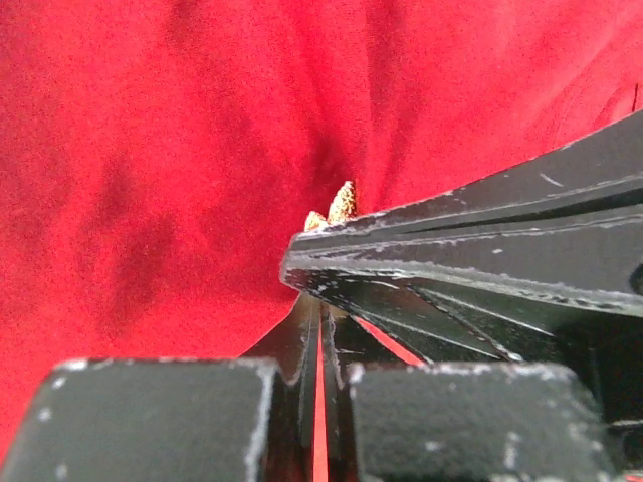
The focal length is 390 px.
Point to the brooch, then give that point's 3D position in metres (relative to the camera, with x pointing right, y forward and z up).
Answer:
(340, 206), at (0.005, 0.143, 0.014)

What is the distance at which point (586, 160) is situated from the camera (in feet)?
0.24

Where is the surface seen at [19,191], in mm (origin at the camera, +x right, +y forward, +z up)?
(-88, 113, 15)

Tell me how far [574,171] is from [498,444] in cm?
6.4

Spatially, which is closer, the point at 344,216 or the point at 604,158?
the point at 604,158

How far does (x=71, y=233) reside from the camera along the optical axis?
119mm

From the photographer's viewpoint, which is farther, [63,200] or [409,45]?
[409,45]

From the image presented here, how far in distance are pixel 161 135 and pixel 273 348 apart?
8.0 cm

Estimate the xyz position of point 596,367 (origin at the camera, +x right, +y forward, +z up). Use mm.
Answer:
(60, 86, -27)

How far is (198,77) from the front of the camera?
123 mm

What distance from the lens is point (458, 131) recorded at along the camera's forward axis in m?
0.16

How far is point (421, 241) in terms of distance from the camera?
0.09 metres

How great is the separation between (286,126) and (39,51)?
2.86 inches

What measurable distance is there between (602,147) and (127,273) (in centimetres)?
13.2

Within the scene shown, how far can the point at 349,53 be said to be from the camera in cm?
13.6

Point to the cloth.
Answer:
(151, 151)

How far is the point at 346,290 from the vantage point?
10.0cm

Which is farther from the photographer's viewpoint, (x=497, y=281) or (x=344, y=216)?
(x=344, y=216)

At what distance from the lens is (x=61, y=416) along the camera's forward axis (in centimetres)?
3.2
